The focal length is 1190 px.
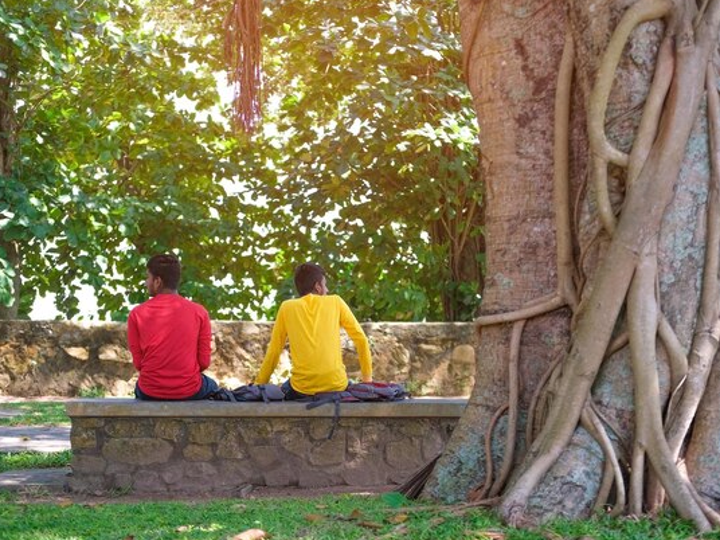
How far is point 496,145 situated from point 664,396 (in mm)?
1614

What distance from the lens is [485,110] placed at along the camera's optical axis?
20.6ft

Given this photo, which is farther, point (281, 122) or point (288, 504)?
point (281, 122)

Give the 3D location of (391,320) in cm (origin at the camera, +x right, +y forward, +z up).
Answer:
(42, 1566, -67)

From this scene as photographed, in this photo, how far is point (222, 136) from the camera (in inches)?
658

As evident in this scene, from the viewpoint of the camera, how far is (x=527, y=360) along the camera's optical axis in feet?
19.8

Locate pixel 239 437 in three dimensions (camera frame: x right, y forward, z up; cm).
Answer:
(-79, 783, -110)

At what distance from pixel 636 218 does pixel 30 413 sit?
26.8 ft

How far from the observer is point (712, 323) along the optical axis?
542cm

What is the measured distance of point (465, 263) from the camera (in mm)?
16009

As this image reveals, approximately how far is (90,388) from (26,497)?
620 centimetres

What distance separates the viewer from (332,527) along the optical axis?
5460mm

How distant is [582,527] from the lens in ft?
16.8

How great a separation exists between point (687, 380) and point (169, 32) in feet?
48.2

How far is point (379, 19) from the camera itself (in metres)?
13.9

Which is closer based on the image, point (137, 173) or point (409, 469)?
point (409, 469)

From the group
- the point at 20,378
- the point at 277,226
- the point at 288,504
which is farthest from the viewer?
the point at 277,226

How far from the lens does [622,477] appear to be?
17.6 ft

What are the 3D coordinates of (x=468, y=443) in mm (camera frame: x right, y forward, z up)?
(556, 6101, -895)

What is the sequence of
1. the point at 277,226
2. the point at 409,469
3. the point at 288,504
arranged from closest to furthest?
1. the point at 288,504
2. the point at 409,469
3. the point at 277,226

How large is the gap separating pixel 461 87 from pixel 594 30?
29.1 feet

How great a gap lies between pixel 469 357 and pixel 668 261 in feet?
27.7

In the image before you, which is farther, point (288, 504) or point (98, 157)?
point (98, 157)
